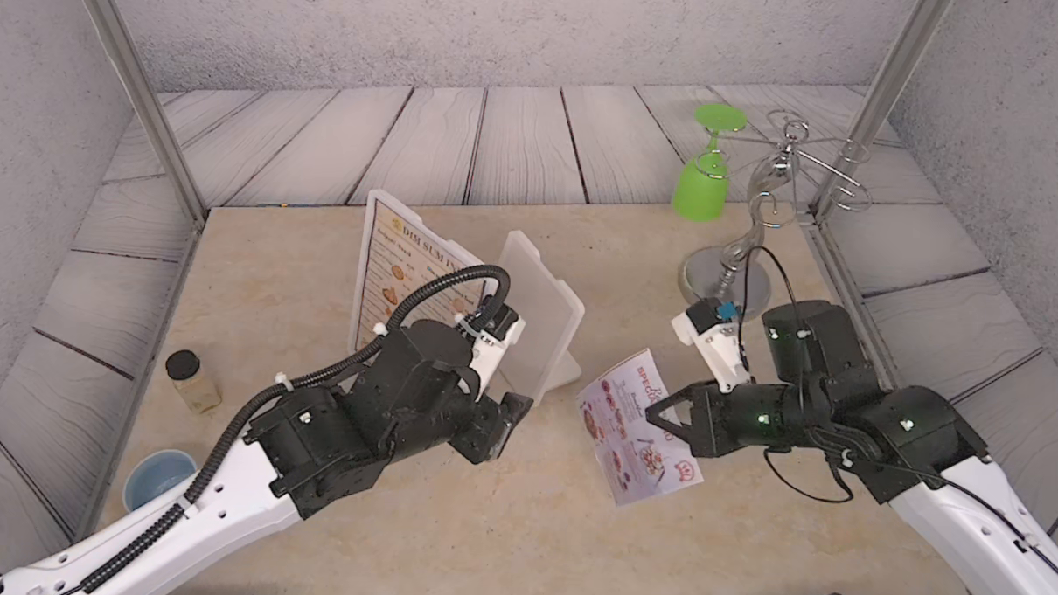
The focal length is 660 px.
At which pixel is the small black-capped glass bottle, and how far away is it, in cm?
(183, 366), 91.0 cm
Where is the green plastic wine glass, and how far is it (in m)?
(701, 184), 1.024 m
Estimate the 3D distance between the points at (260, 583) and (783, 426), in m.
0.642
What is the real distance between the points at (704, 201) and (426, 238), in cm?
48.5
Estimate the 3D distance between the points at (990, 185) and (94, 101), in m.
1.242
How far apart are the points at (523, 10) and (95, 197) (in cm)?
68.1
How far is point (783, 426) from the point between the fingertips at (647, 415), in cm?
15.0
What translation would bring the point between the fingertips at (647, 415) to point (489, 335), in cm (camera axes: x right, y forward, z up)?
-17.3, -11.8, 10.0
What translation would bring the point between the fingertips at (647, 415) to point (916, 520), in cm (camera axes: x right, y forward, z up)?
13.3, -23.4, -2.0
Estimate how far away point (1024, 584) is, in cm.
42.4
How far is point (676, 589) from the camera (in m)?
0.817
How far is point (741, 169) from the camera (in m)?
0.937
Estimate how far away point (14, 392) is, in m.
0.783
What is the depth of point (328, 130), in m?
1.141
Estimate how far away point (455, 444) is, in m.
0.623
